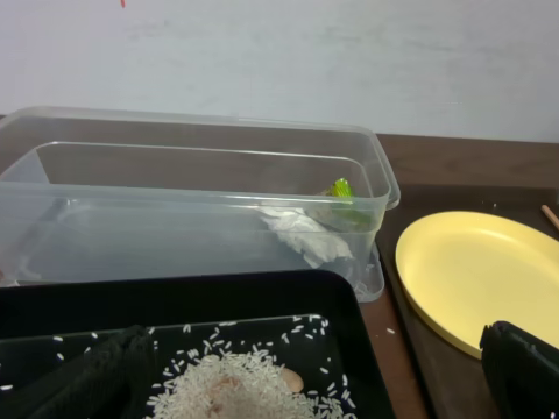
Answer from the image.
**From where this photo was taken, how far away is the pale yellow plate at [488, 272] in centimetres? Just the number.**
35.1

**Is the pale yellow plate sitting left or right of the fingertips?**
right

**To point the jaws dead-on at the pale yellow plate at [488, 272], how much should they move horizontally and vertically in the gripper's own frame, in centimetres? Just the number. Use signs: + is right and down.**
16.0, 13.5

